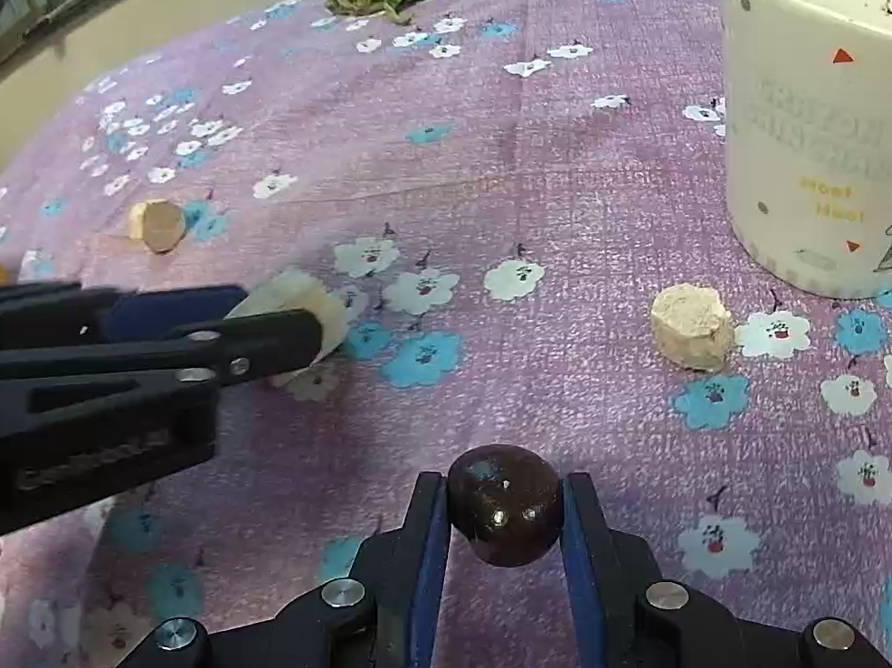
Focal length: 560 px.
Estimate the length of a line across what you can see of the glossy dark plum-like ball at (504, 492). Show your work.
True size ≈ 2.7 cm
Opposite edges: (504, 444), (504, 566)
Size in the image = 566 - 444 = 122 px
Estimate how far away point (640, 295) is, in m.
0.185
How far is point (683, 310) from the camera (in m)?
0.158
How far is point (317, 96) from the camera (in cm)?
33.0
